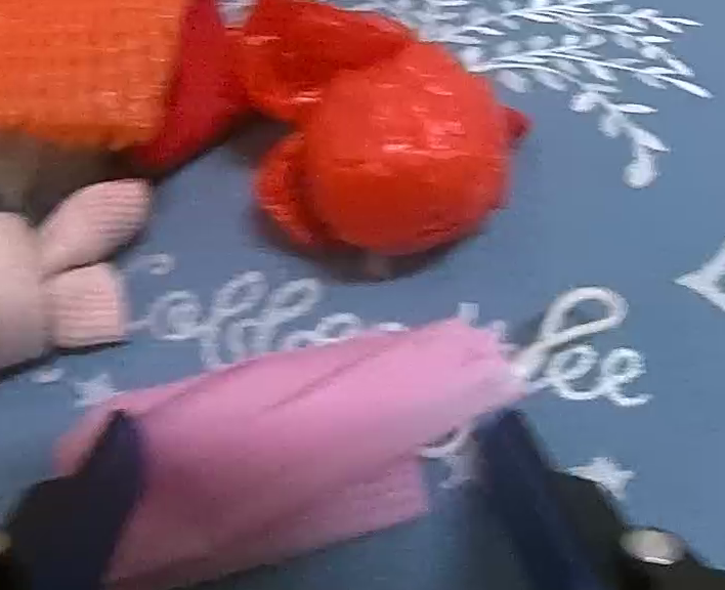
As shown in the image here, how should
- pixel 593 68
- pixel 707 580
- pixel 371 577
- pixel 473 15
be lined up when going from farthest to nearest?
pixel 473 15 > pixel 593 68 > pixel 371 577 > pixel 707 580

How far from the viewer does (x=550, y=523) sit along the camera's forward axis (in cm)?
8.3

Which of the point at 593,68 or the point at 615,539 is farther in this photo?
the point at 593,68

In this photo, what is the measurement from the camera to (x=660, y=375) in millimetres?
131

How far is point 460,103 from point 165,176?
0.09 metres

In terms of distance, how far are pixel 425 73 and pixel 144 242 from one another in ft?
0.28

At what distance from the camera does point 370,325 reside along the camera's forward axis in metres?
0.14

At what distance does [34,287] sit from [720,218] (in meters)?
0.18

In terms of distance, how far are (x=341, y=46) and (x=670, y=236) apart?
0.10 metres

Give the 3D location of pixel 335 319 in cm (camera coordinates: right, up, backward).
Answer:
(-0.6, -0.6, -14.5)

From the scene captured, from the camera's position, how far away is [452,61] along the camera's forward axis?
0.462 ft

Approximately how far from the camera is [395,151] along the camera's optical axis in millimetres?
128

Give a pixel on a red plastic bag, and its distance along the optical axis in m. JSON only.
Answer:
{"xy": [387, 160], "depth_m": 0.127}

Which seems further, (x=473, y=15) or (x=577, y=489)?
(x=473, y=15)

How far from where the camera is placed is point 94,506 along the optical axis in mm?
83

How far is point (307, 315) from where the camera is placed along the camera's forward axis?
14.6 centimetres

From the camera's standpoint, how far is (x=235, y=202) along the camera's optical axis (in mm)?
169

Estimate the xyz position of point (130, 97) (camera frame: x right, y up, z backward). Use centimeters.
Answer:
(-5.2, 4.4, -12.9)

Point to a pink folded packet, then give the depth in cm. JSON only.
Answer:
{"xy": [305, 448], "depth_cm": 10.9}
